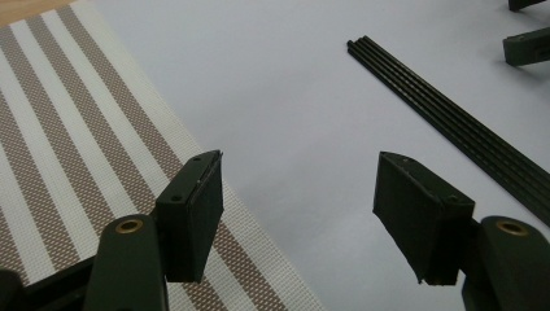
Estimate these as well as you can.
the surface at x=452, y=18-the surface at x=36, y=64 closer to camera = The surface at x=36, y=64.
the surface at x=226, y=108 or the surface at x=171, y=30 farther away = The surface at x=171, y=30.
range to the surface at x=245, y=31 = 22.6 cm.
the surface at x=452, y=18 to the surface at x=239, y=82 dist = 20.2 cm.
nearer item, the surface at x=239, y=82 vs the surface at x=326, y=231 = The surface at x=326, y=231.
